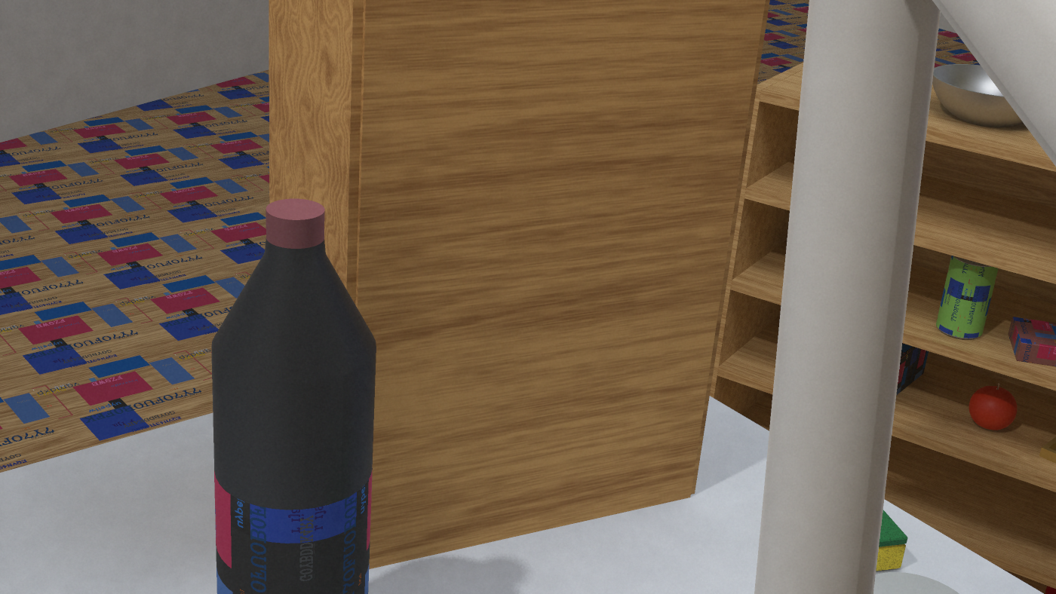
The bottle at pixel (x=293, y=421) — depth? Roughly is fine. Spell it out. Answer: seven hundred six millimetres
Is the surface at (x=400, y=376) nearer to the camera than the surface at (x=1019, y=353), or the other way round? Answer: the surface at (x=400, y=376)
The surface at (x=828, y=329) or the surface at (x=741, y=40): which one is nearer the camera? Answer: the surface at (x=828, y=329)
